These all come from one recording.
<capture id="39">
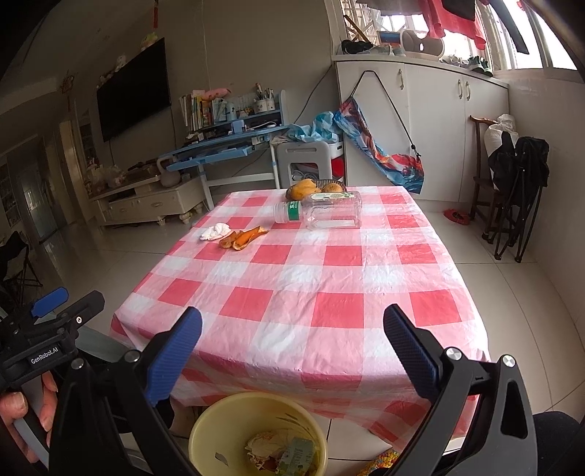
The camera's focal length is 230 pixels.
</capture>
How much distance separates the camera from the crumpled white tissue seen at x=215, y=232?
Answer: 422 mm.
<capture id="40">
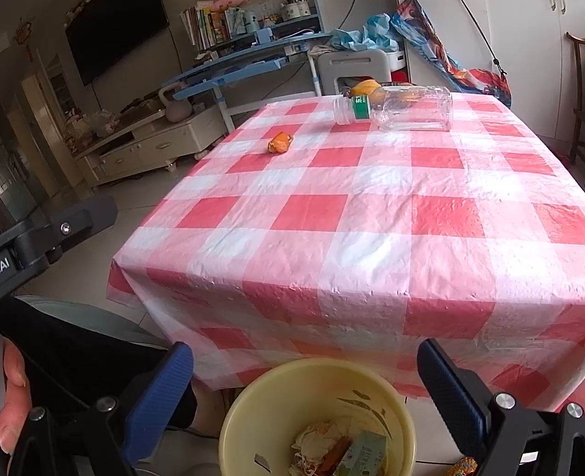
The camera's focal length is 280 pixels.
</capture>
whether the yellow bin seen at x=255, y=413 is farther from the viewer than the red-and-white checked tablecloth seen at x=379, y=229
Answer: Yes.
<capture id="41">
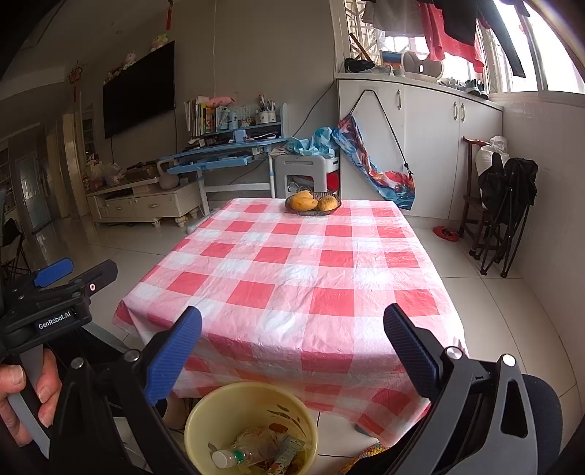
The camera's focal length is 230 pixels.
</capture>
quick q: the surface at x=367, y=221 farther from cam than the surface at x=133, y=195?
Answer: No.
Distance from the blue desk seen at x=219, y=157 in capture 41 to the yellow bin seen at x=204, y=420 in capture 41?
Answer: 1225 mm.
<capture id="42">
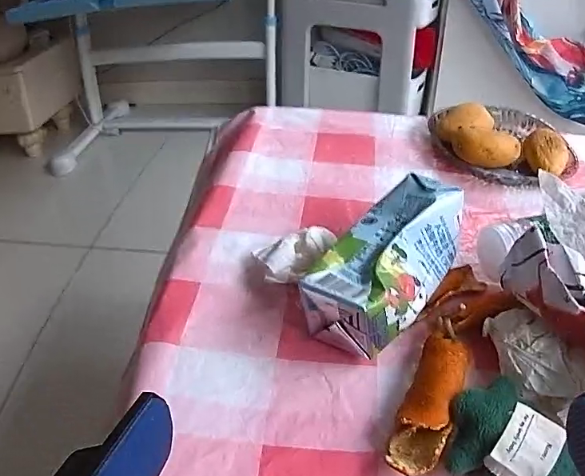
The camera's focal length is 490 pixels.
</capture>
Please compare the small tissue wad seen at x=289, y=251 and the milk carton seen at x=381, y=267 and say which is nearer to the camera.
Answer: The milk carton.
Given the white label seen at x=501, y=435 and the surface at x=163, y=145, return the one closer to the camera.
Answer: The white label seen at x=501, y=435.
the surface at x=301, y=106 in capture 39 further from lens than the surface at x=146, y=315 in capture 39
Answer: Yes.
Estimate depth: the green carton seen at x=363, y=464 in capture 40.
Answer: 321 mm.
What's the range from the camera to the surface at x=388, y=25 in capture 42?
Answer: 1088 mm.
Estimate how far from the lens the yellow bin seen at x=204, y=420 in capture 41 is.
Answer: 290 mm.
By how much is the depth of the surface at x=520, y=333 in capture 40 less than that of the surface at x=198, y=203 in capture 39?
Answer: 1564 mm.
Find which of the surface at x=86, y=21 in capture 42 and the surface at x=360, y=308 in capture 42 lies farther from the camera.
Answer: The surface at x=86, y=21 in capture 42.
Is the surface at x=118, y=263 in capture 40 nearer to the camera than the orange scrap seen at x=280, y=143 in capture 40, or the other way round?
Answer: The surface at x=118, y=263 in capture 40.
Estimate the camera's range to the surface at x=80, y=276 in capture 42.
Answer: 964 mm.
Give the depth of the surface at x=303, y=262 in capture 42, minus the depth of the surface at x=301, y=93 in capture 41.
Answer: -989 mm.
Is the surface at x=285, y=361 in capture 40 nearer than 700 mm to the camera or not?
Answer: Yes.
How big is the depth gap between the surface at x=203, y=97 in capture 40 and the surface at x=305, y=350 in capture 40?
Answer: 1286 mm.
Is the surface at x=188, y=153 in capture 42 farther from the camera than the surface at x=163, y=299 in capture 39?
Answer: Yes.
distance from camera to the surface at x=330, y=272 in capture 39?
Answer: 299 mm.
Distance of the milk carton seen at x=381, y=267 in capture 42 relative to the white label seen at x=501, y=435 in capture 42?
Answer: 107 mm.
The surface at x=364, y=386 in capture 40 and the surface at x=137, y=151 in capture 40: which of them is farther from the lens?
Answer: The surface at x=137, y=151 in capture 40.
